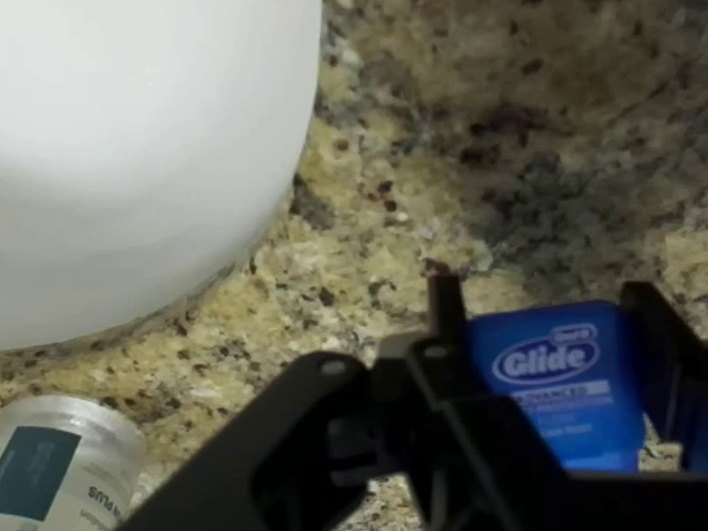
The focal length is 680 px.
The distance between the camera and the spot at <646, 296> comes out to 149 mm.
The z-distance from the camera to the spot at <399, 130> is 181 mm.
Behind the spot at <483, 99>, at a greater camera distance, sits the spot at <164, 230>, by 50 mm.
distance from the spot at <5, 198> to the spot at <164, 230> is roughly 47 mm
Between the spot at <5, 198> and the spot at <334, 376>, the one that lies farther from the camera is the spot at <5, 198>.
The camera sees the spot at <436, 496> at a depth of 107 mm.
